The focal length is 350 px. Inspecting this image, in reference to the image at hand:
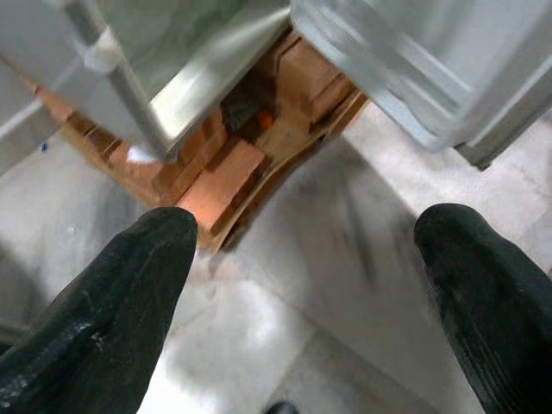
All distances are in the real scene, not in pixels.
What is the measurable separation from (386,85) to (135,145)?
0.367m

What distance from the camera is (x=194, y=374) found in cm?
63.3

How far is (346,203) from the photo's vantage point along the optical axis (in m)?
0.764

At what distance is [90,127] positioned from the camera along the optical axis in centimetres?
64.6

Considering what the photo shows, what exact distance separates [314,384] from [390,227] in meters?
0.346

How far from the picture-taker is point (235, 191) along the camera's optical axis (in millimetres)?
697

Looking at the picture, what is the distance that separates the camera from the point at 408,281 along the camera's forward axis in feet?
2.314

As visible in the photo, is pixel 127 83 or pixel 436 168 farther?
pixel 436 168

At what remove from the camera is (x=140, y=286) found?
69 mm

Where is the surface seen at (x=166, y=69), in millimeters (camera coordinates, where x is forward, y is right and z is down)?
(565, -178, -216)

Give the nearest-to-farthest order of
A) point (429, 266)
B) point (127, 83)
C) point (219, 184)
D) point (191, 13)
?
point (429, 266) < point (127, 83) < point (191, 13) < point (219, 184)

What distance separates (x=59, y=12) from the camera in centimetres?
29.3

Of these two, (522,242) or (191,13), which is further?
(522,242)

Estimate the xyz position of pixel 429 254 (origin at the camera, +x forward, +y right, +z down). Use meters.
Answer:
(0.096, 0.042, 0.014)

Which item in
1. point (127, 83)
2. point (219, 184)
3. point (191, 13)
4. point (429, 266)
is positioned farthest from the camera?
point (219, 184)

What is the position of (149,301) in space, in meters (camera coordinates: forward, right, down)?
(0.073, -0.027, 0.021)

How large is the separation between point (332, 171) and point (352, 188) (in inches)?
2.34

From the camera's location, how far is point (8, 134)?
0.749 meters

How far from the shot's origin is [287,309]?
680mm

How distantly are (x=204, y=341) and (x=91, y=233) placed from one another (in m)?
0.325

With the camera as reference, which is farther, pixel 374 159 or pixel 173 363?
pixel 374 159

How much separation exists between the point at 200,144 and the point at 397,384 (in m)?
0.570

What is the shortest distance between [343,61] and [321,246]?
0.368 metres
